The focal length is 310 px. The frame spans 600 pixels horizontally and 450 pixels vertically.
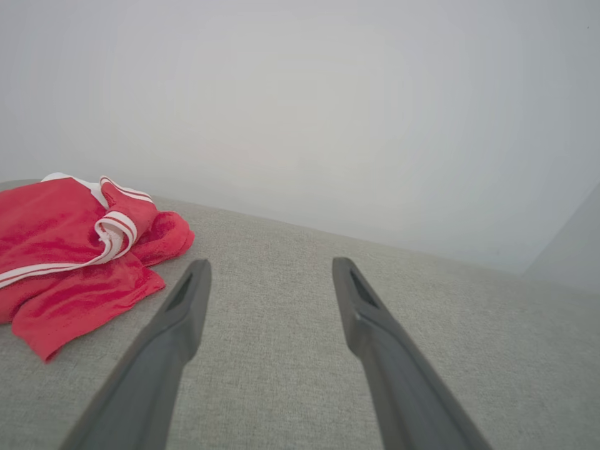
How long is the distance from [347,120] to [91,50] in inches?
16.71

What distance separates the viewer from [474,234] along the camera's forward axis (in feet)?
2.233

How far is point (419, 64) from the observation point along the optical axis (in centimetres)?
48.0

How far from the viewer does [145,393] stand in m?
0.060

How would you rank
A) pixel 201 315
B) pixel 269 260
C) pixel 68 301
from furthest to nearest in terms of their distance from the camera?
pixel 269 260 → pixel 68 301 → pixel 201 315

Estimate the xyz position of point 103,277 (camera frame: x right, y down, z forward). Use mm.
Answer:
(-151, 41, 225)

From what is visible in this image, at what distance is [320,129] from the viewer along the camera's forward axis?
533mm

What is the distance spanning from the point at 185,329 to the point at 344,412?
0.595 ft

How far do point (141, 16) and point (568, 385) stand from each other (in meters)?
0.679

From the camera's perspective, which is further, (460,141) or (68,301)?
(460,141)

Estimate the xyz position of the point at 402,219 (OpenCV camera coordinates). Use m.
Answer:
(0.207, -0.012, 0.647)

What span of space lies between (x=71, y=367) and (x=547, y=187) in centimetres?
78.6

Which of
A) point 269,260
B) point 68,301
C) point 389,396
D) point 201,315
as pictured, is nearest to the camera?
point 389,396

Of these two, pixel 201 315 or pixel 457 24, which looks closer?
pixel 201 315

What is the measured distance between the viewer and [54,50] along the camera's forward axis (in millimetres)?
433

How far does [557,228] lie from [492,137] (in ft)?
0.961

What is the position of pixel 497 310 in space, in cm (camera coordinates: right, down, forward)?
(22.8, 9.9, 37.2)

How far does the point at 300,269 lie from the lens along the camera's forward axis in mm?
332

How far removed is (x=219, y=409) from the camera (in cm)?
19.4

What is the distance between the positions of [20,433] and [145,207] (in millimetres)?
181

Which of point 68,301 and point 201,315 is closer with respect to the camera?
point 201,315

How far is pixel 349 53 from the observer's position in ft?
1.526

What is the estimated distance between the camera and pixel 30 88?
461mm
